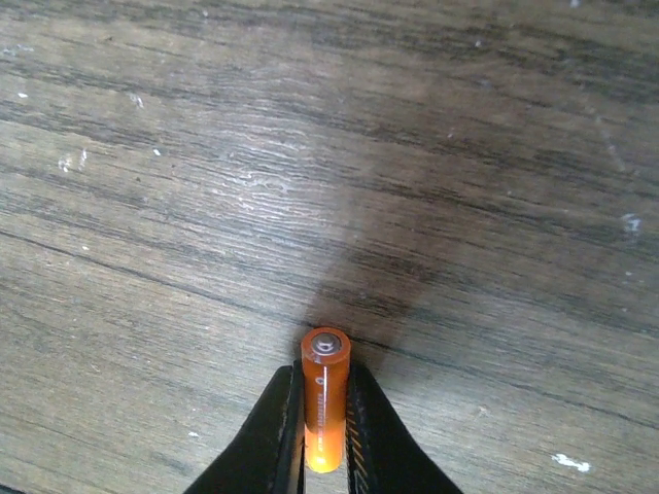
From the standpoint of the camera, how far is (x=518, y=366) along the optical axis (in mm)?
81

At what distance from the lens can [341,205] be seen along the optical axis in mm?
71

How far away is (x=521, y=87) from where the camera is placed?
0.179ft

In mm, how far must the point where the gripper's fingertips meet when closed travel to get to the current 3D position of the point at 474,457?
40

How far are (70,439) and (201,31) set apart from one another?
0.17 meters

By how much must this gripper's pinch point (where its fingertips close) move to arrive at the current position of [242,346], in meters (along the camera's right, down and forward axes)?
(-0.022, -0.010, 0.004)

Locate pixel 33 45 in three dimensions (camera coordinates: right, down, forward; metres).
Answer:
(-0.051, -0.035, 0.069)

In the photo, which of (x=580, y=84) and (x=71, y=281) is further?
(x=71, y=281)

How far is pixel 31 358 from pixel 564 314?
0.496 feet

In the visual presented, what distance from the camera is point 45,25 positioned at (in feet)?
0.22

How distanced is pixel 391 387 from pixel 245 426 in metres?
0.04

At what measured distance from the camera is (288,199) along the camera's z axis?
73mm

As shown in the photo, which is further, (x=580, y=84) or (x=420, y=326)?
(x=420, y=326)

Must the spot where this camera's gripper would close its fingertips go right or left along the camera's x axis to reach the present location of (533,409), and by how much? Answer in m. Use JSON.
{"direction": "right", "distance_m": 0.043}

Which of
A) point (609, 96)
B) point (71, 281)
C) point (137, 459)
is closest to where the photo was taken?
point (609, 96)

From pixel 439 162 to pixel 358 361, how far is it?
0.05 m

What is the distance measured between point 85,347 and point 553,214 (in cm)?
12.4

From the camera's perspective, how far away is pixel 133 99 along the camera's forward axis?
0.07m

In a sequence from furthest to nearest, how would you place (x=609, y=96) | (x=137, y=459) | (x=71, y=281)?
(x=137, y=459) > (x=71, y=281) > (x=609, y=96)

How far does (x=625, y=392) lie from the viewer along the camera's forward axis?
78mm

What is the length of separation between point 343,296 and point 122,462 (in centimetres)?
13.3

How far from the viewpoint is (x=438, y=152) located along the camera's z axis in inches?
2.44

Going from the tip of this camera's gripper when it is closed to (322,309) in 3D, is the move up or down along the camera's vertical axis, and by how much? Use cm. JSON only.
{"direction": "up", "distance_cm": 2.1}

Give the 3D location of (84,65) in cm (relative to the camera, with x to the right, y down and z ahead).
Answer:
(-4.2, -3.1, 6.8)

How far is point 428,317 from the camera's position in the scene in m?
0.08

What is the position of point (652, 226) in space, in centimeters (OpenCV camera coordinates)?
(4.9, -0.3, 6.0)

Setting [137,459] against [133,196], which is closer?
[133,196]
